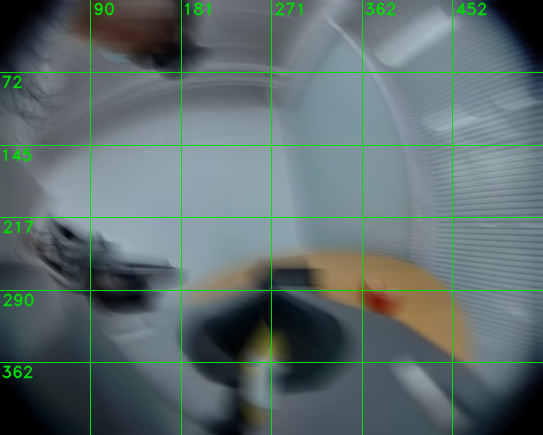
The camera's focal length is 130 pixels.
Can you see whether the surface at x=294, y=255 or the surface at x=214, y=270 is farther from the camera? surface at x=214, y=270
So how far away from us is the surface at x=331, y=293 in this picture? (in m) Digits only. 0.41
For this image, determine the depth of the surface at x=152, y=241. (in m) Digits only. 1.23
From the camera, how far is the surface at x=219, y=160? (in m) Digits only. 1.46
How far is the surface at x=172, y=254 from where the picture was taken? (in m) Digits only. 1.29
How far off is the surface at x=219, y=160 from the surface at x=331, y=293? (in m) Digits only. 1.63
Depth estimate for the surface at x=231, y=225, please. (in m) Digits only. 1.48
